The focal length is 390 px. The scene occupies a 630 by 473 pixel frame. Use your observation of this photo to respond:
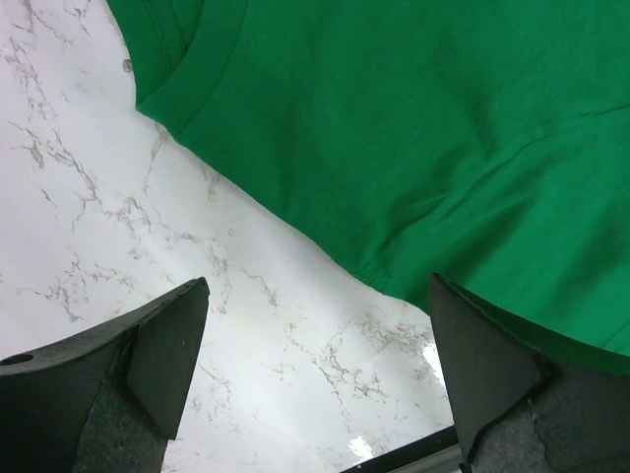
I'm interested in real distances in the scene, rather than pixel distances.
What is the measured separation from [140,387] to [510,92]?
18.7 centimetres

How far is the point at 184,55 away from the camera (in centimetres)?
17.5

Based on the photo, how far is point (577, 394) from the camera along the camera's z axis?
63mm

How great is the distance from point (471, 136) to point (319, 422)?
0.20m

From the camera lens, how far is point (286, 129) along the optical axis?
0.610ft

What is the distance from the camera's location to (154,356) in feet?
0.33

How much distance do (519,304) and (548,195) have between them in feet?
0.21

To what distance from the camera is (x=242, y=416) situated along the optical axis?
26.0 cm

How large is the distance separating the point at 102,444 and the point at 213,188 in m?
0.14

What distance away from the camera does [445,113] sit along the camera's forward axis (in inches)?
7.12

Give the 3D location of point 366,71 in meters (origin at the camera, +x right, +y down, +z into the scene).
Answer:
(0.021, -0.077, 0.176)

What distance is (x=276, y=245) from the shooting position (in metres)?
0.21

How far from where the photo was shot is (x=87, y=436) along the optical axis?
0.07 m

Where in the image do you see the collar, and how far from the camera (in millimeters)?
(177, 79), 177 millimeters

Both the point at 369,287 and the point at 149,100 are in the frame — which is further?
the point at 369,287

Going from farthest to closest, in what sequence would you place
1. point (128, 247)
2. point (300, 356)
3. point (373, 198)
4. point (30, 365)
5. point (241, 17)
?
point (300, 356), point (128, 247), point (373, 198), point (241, 17), point (30, 365)

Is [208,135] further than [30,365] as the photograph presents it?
Yes

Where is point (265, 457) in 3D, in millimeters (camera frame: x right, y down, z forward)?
(-39, 157, 274)
